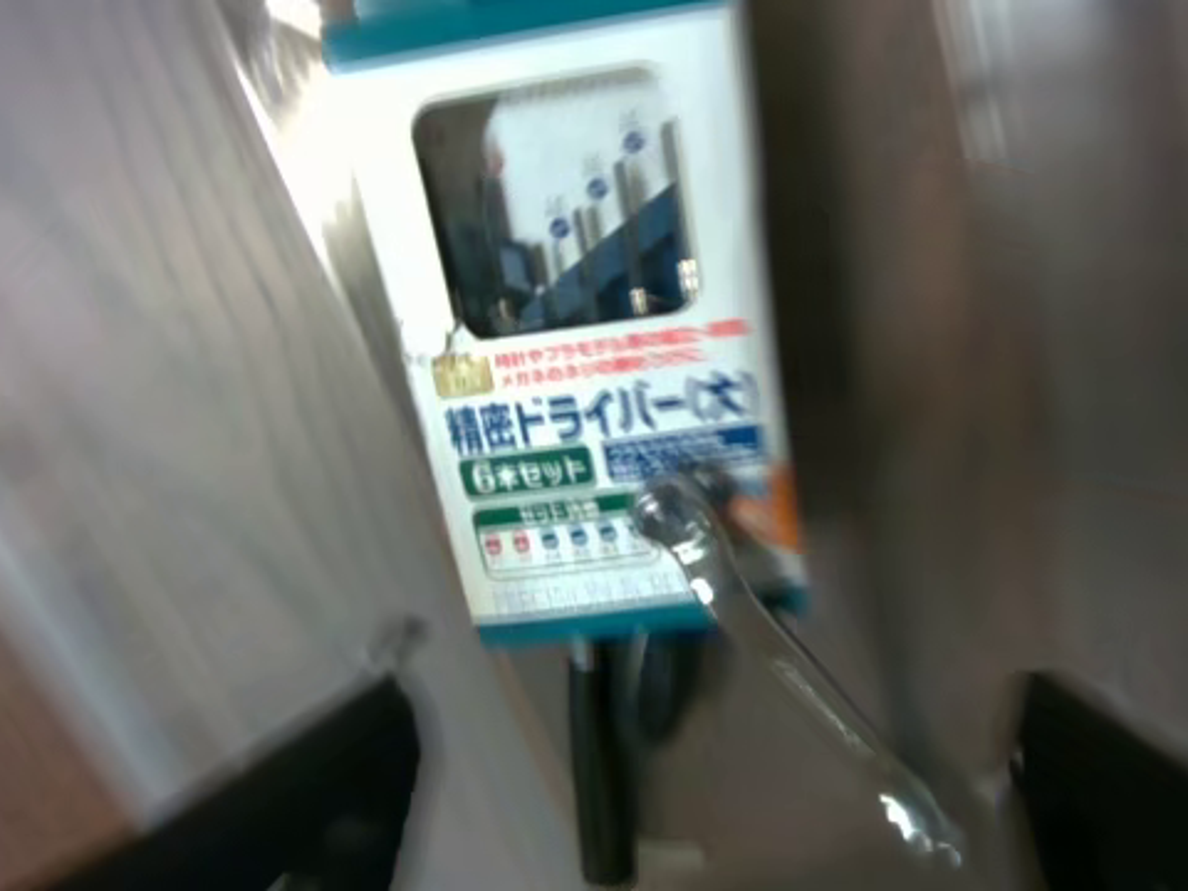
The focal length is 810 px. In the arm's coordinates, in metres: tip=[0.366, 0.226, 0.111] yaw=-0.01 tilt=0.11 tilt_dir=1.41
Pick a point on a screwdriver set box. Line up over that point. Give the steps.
Screwdriver set box: pixel (550, 127)
Going straight down, the gripper lands at: (705, 499)
Gap right in the picture ~ -0.029 m
Gap up in the picture ~ 0.072 m
Picture right, in the arm's axes = (cos(yaw), sin(yaw)) = (cos(-0.01), sin(-0.01)) = (1.000, -0.010)
Picture up, in the arm's axes = (-sin(yaw), cos(yaw)) = (0.010, 1.000)
Move = gap right * picture right + gap up * picture up = -0.029 * (1.000, -0.010) + 0.072 * (0.010, 1.000) = (-0.028, 0.072) m
Target = tip + move = (0.366, 0.226) + (-0.028, 0.072) = (0.338, 0.298) m
Length of the move = sqrt((-0.028)**2 + 0.072**2) = 0.077 m
Lined up already (within 0.02 m)? 0.077 >= 0.02, so no
